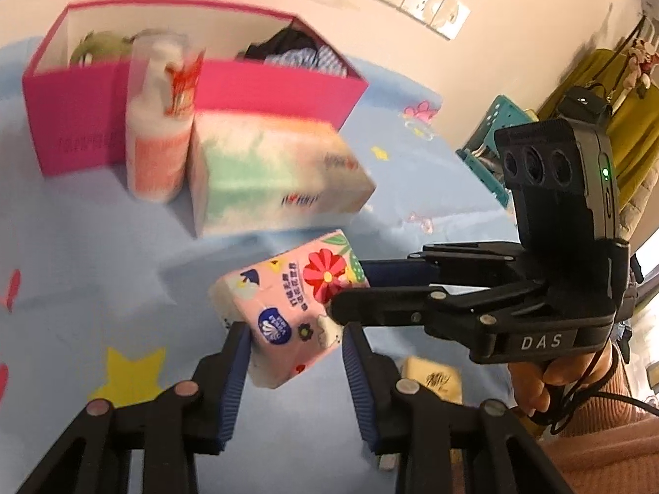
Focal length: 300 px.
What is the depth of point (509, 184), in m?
0.149
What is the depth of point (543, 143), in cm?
10.3
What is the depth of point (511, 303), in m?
0.111
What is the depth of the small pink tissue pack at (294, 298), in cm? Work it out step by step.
Real size: about 5.2 cm
Edge pixels: (273, 257), (323, 356)
Size in pixels = sqrt((323 - 273)^2 + (356 - 257)^2) = 111 px
Distance from the camera = focal length * real size / size in pixels = 300 * 5.2 / 111 = 14.1 cm
